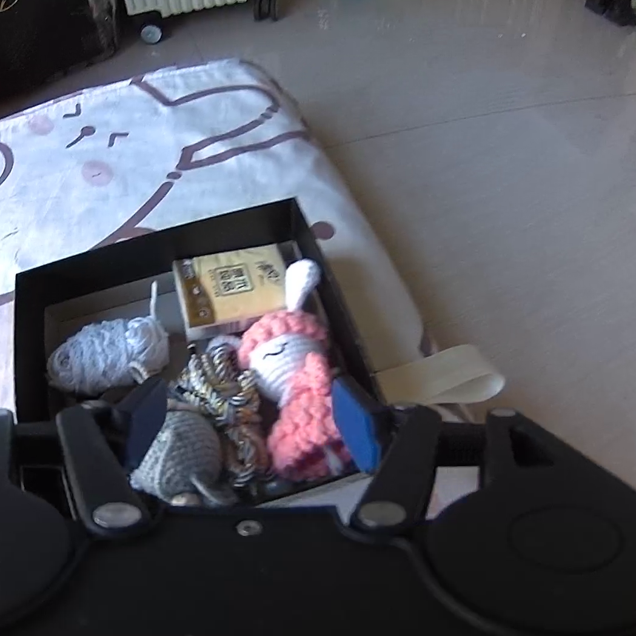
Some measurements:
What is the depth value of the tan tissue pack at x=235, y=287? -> 29.5 centimeters
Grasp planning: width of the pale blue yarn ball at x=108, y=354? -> 4.3 centimeters
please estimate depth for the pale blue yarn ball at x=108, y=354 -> 26.7 centimeters
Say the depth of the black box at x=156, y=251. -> 29.8 centimeters
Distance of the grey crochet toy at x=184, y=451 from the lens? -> 20.7 centimeters
